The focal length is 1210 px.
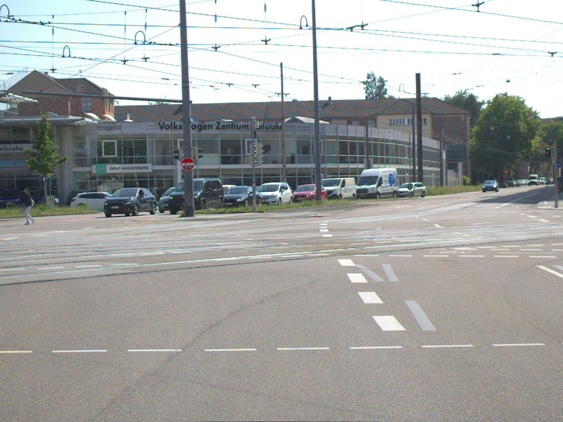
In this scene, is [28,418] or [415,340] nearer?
[28,418]

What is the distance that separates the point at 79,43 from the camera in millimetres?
31770

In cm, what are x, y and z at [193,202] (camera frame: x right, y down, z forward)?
(-455, -46, 6246)

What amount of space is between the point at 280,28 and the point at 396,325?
17903 mm

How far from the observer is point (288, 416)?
8.04m

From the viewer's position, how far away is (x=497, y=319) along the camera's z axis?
1406 cm

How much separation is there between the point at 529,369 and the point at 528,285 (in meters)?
8.20

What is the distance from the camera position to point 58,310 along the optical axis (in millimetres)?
14958

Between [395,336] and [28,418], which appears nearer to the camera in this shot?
[28,418]

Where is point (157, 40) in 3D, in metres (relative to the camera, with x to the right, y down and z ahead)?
(-3.34, -4.56, 32.34)

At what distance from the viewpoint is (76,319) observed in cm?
1402

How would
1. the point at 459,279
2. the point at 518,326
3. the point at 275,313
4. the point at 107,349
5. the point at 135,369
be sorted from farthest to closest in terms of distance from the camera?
the point at 459,279
the point at 275,313
the point at 518,326
the point at 107,349
the point at 135,369

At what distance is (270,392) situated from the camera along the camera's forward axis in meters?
9.11

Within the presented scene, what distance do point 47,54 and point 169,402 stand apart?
27.4 meters

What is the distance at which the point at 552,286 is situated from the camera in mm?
18313

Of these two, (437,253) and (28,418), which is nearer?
(28,418)

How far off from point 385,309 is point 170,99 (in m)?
41.9

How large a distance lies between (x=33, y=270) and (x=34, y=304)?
5.98 meters

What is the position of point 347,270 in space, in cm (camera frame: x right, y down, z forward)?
(113, 102, 2063)

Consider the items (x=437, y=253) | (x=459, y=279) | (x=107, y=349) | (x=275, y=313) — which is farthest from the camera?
(x=437, y=253)

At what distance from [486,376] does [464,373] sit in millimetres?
209

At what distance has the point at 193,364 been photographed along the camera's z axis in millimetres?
10493

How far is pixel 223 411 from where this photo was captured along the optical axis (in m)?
8.34
